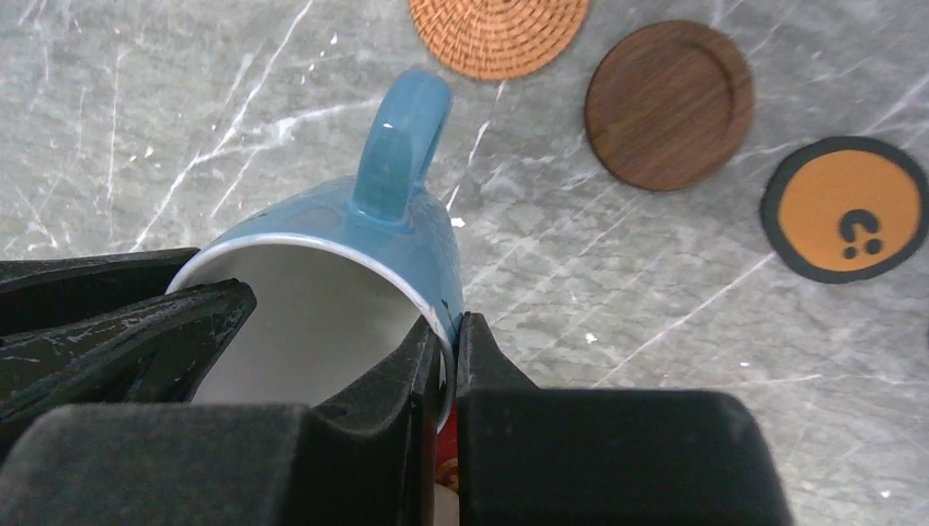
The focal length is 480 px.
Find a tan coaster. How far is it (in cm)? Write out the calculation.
Pixel: (494, 38)
Endpoints: (423, 39), (571, 39)
Size in the image = 571 − 423 = 148 px
Actual size ≈ 8.2 cm
Distance from the camera = focal length × actual size ÷ size in the image = 480 × 8.2 ÷ 148 = 26.6 cm
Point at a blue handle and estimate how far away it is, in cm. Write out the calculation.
Pixel: (404, 134)
Endpoints: (378, 218), (425, 73)
Size in the image = √((425 − 378)² + (218 − 73)²) = 152 px
Actual size ≈ 3.9 cm
Distance from the camera = focal length × actual size ÷ size in the image = 480 × 3.9 ÷ 152 = 12.3 cm
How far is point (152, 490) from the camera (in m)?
0.03
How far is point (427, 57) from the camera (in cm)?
27.3
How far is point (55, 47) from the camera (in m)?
0.29
